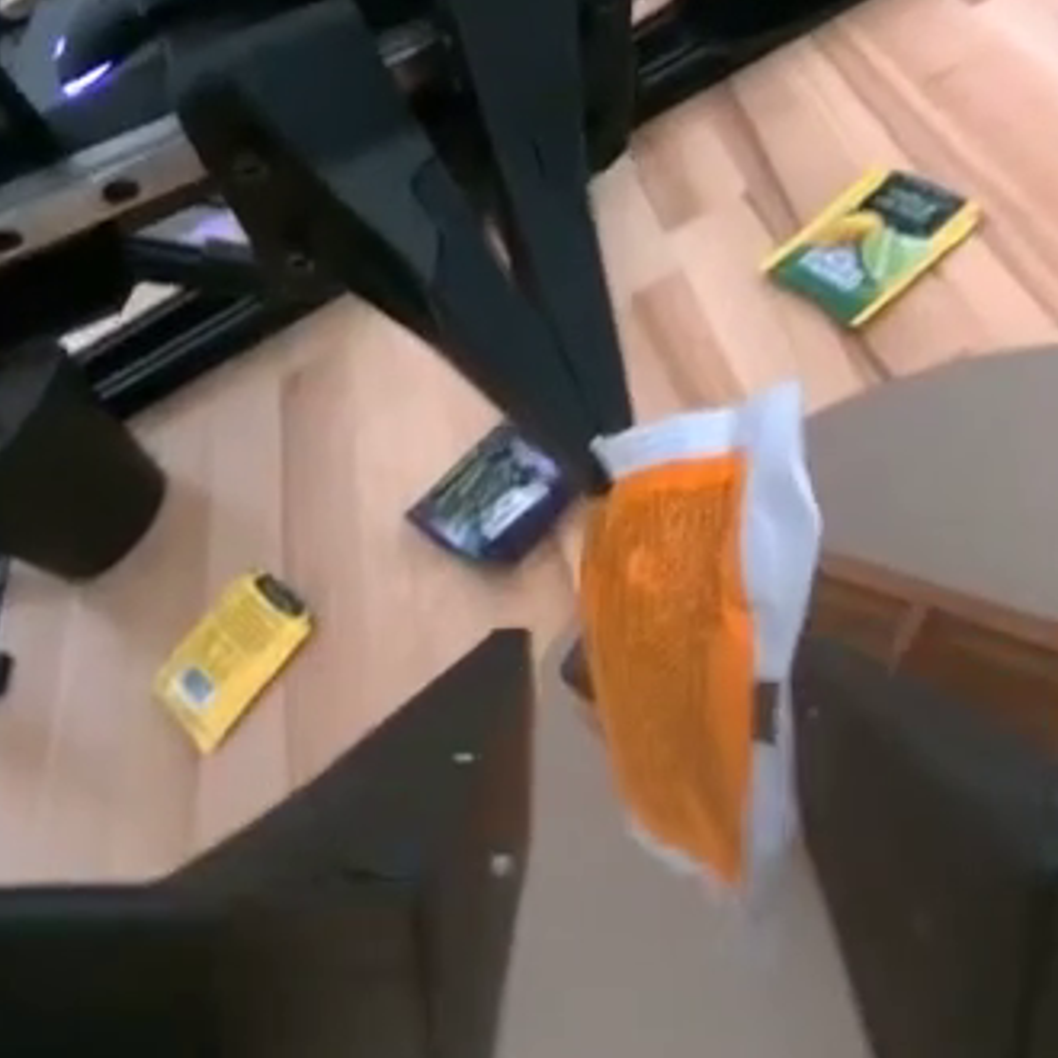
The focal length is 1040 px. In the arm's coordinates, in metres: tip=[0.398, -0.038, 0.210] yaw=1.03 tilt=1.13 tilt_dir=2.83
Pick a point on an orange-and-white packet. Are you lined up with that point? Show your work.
Orange-and-white packet: at (703, 527)
Going straight down, the gripper lands at: (690, 696)
Offset right in the image ~ 0.006 m
Offset up in the image ~ 0.013 m
Image right, in the arm's axes = (cos(yaw), sin(yaw)) = (cos(1.03), sin(1.03)) = (0.515, 0.857)
Image up, in the arm's axes = (-sin(yaw), cos(yaw)) = (-0.857, 0.515)
Move = offset right * image right + offset up * image up = 0.006 * (0.515, 0.857) + 0.013 * (-0.857, 0.515) = (-0.008, 0.012) m
Target = tip + move = (0.398, -0.038) + (-0.008, 0.012) = (0.390, -0.026) m
Length of the move = sqrt((-0.008)**2 + 0.012**2) = 0.014 m
Lined up (within 0.02 m)? 0.014 < 0.02, so yes
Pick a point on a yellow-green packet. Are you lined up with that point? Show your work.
Yellow-green packet: at (889, 229)
Going straight down, the gripper lands at: (690, 696)
Offset right in the image ~ 0.040 m
Offset up in the image ~ 0.320 m
Image right, in the arm's axes = (cos(yaw), sin(yaw)) = (cos(1.03), sin(1.03)) = (0.515, 0.857)
Image up, in the arm's axes = (-sin(yaw), cos(yaw)) = (-0.857, 0.515)
Move = offset right * image right + offset up * image up = 0.040 * (0.515, 0.857) + 0.320 * (-0.857, 0.515) = (-0.254, 0.199) m
Target = tip + move = (0.398, -0.038) + (-0.254, 0.199) = (0.144, 0.161) m
Length of the move = sqrt((-0.254)**2 + 0.199**2) = 0.323 m
Lined up (within 0.02 m)? 0.323 >= 0.02, so no
